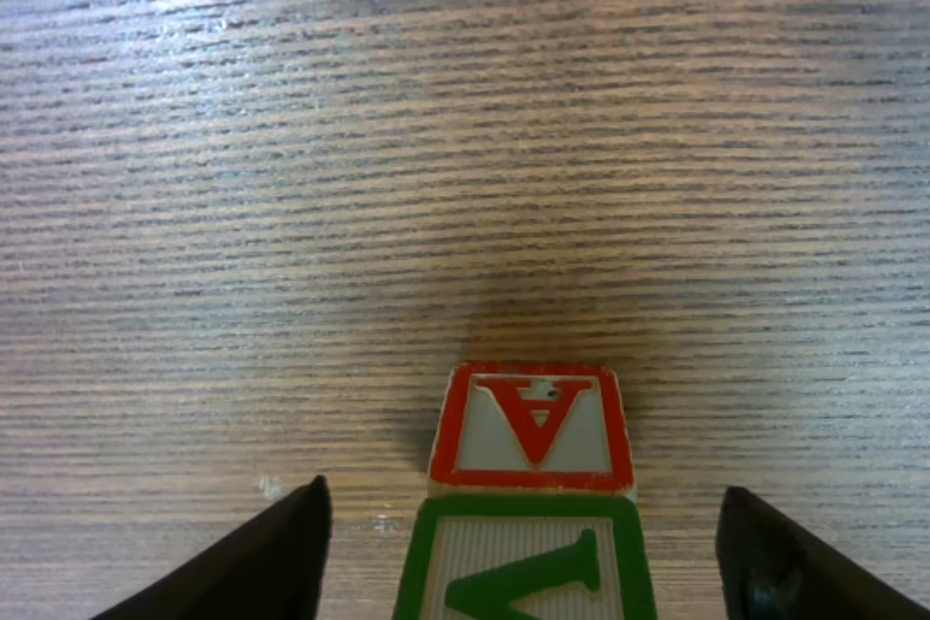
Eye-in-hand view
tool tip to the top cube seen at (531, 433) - 0.017 metres
